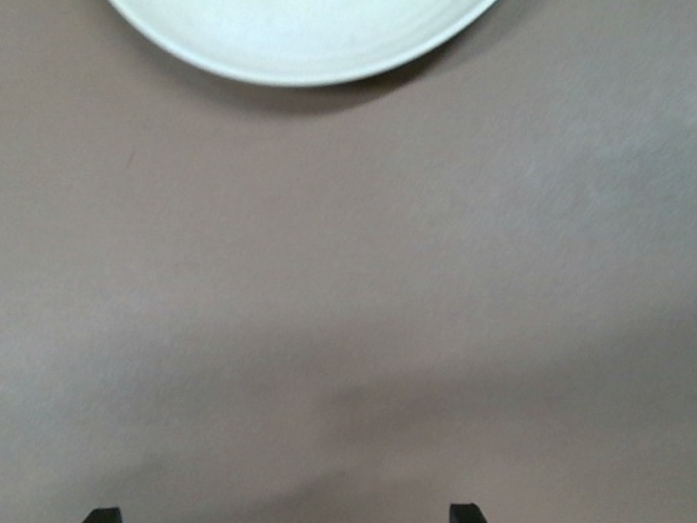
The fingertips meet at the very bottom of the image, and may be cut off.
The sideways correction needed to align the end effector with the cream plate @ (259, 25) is 0.015 m to the left.
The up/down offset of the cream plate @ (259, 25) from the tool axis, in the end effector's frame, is 0.168 m up.
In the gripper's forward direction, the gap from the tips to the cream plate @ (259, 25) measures 0.077 m.
